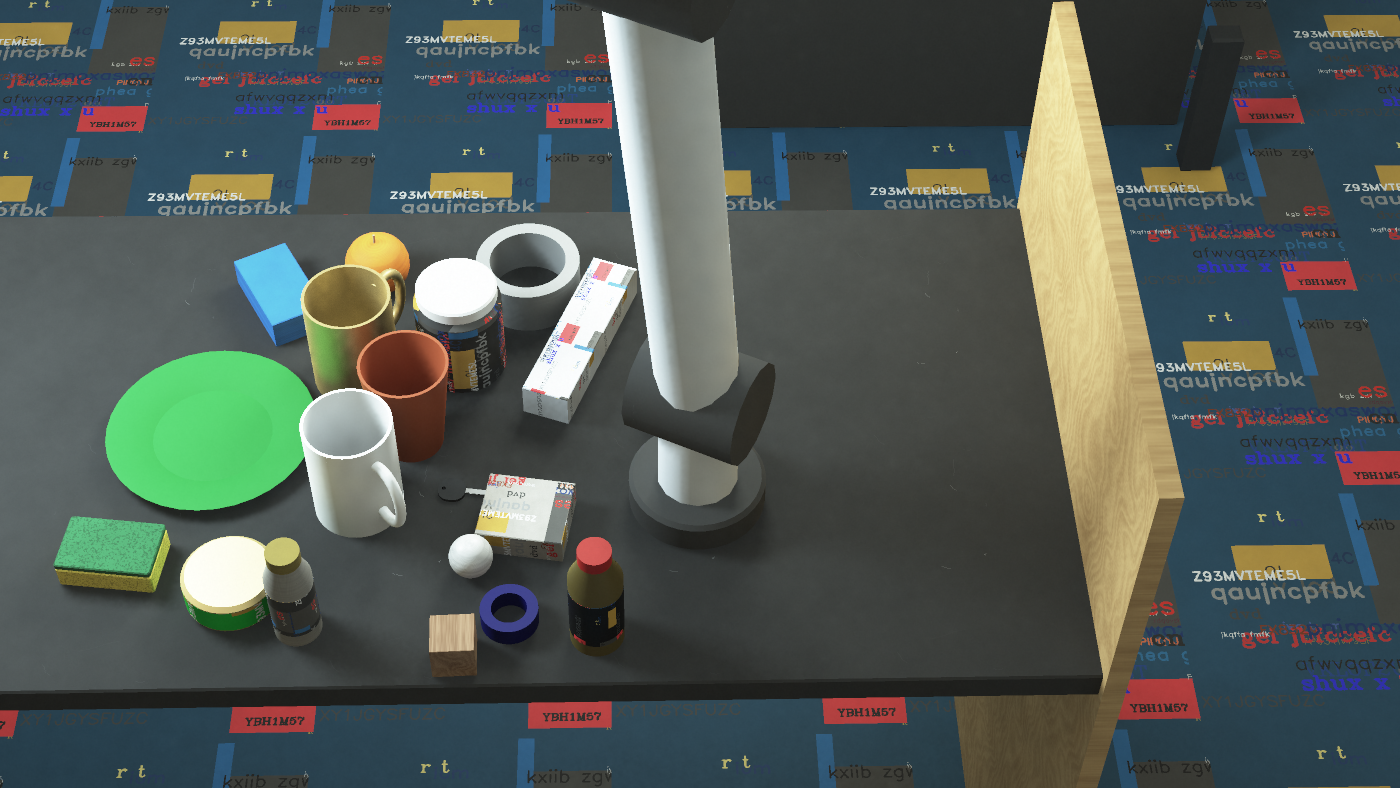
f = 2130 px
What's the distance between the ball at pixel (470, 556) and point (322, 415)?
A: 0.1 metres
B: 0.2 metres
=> B
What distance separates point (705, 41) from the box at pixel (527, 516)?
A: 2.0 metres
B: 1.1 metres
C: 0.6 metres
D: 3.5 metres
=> C
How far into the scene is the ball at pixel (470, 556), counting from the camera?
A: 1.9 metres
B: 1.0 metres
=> A
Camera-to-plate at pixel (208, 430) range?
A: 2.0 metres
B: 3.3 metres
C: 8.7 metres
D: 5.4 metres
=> A
